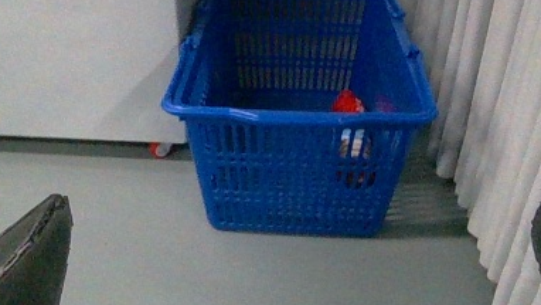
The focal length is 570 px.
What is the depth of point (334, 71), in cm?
110.1
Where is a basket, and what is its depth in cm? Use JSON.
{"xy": [265, 168], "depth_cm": 77.7}
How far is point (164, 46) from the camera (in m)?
0.844
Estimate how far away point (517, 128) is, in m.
0.672
